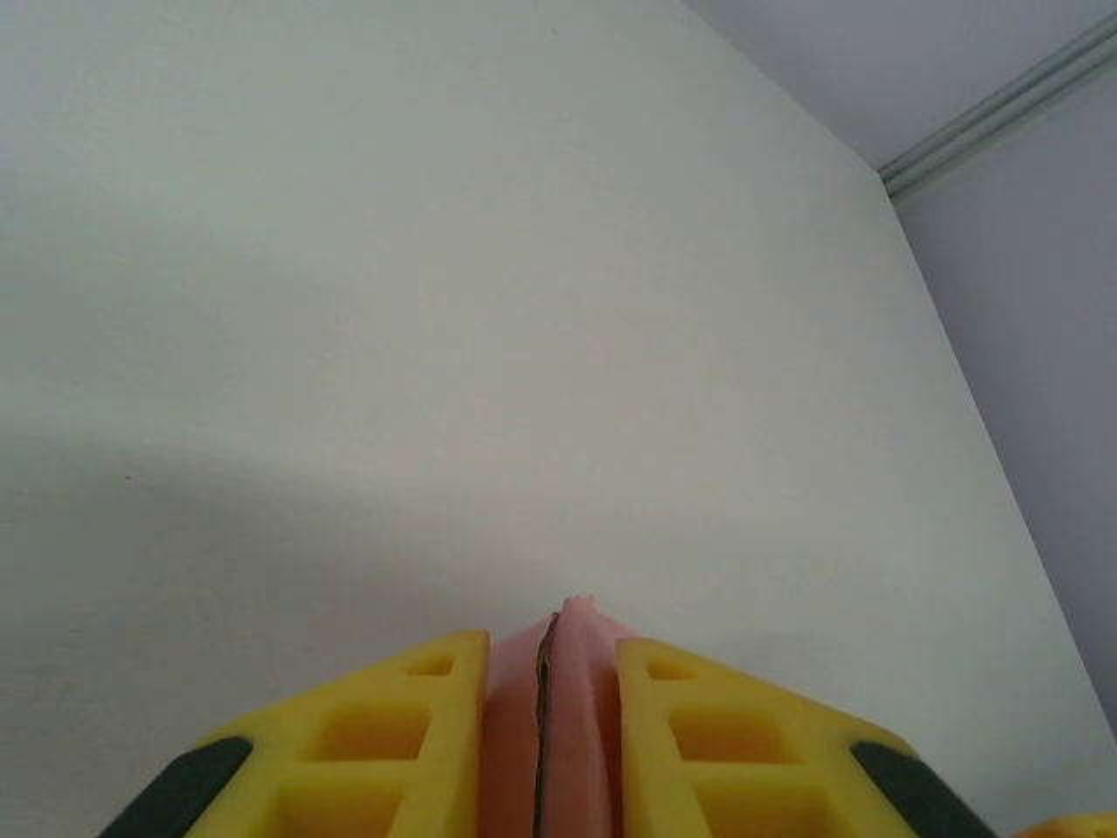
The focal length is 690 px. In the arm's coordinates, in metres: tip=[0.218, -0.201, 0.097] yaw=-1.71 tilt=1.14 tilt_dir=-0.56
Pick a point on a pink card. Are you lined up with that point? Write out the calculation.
Pink card: at (568, 699)
Where the gripper would land if lowered straight down: (298, 721)
Error right in the image: about -0.012 m (measured in the arm's xy plane; from this camera angle, the point appears right of the landing spot)
Error up in the image: about -0.006 m (measured in the arm's xy plane; from this camera angle, the point appears above the landing spot)
Image right, in the arm's axes = (cos(yaw), sin(yaw)) = (cos(-1.71), sin(-1.71)) = (-0.139, -0.990)
Image up, in the arm's axes = (-sin(yaw), cos(yaw)) = (0.990, -0.139)
Move = error right * image right + error up * image up = -0.012 * (-0.139, -0.990) + (-0.006) * (0.990, -0.139) = (-0.004, 0.013) m
Goal = tip + move = (0.218, -0.201) + (-0.004, 0.013) = (0.214, -0.188) m
Distance to move = sqrt((-0.004)^2 + 0.013^2) = 0.014 m
Lined up (within 0.02 m)? 0.014 < 0.02, so yes
